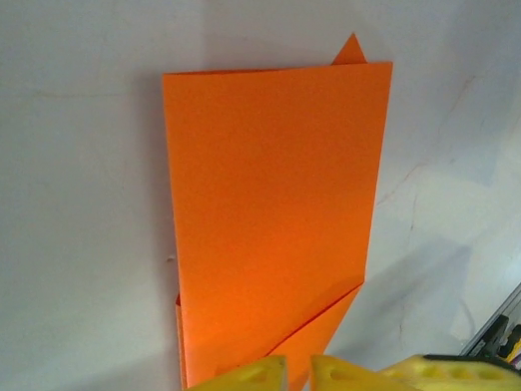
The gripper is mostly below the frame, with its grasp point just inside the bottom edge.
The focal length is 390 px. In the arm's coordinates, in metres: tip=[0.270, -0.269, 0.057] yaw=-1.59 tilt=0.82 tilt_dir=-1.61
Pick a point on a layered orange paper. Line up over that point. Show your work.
Layered orange paper: at (274, 149)
Where the gripper would land: (210, 312)
Gap right in the picture ~ 0.028 m
Gap up in the picture ~ 0.044 m
Picture right, in the arm's axes = (cos(yaw), sin(yaw)) = (cos(-1.59), sin(-1.59)) = (-0.019, -1.000)
Picture up, in the arm's axes = (-sin(yaw), cos(yaw)) = (1.000, -0.019)
Move = gap right * picture right + gap up * picture up = 0.028 * (-0.019, -1.000) + 0.044 * (1.000, -0.019) = (0.043, -0.029) m
New position = tip + move = (0.270, -0.269) + (0.043, -0.029) = (0.313, -0.298) m
Distance to move = sqrt(0.043**2 + (-0.029)**2) = 0.052 m
Lined up to begin with (within 0.02 m)? 0.052 >= 0.02, so no
